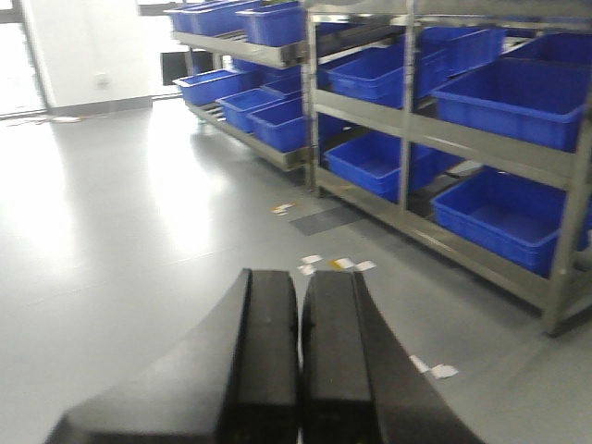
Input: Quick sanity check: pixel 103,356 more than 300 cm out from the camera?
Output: nope
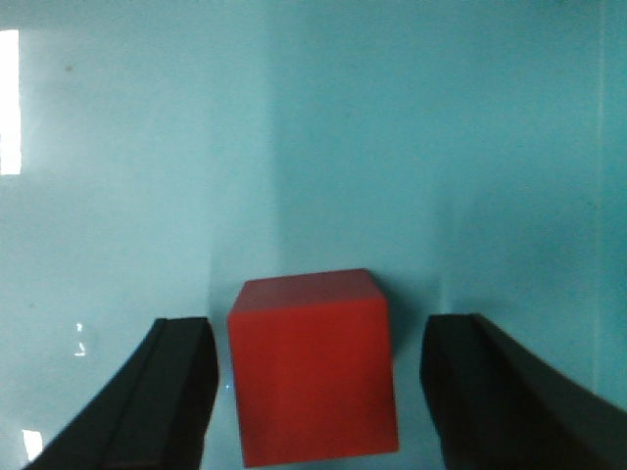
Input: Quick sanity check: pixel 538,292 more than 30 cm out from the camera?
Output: nope
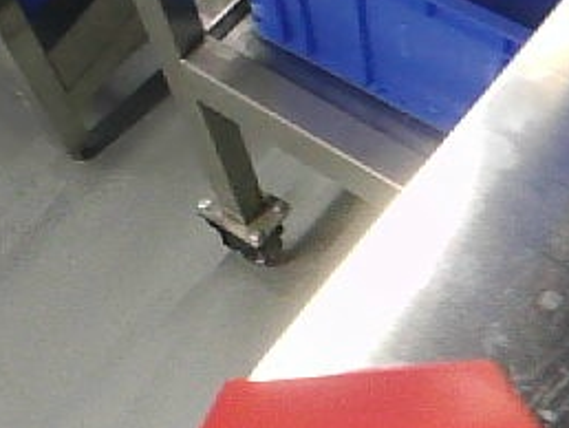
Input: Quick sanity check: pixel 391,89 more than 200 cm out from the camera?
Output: nope
